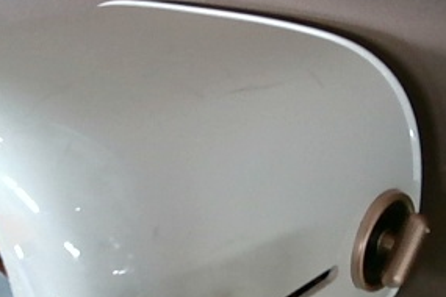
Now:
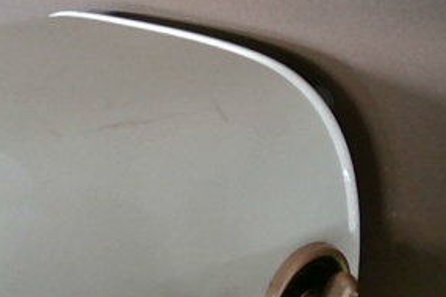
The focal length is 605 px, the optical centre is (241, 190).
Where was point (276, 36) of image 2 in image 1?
[334, 18]
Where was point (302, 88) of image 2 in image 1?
[372, 60]
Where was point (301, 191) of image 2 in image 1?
[381, 146]
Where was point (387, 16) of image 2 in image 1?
out of view
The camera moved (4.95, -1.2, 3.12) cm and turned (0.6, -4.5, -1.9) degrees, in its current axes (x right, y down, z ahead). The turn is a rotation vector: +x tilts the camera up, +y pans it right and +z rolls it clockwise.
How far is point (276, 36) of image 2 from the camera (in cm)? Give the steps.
Match in image 1: (334, 18)
Lens distortion: small
Without the rotation = (334, 18) rotated by (-0.6, 4.5, 1.9) degrees = (389, 26)
Disparity in x = 389 - 276 = 113 px
Pixels from centre = 389 - 241 = 148 px
Depth = (focal length * move right - pixels from centre * move ahead) / disparity = (605 * 4.95 - 148 * 3.12) / 113 = (2994.75 - 461.76) / 113 = 2532.99 / 113 = 22.4 cm
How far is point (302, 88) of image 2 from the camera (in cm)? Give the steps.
Match in image 1: (372, 60)
Lens distortion: small
Without the rotation = (372, 60) rotated by (-0.6, 4.5, 1.9) degrees = (427, 69)
Disparity in x = 427 - 302 = 125 px
Pixels from centre = 427 - 241 = 186 px
Depth = (focal length * move right - pixels from centre * move ahead) / disparity = (605 * 4.95 - 186 * 3.12) / 125 = (2994.75 - 580.32) / 125 = 2414.43 / 125 = 19.3 cm
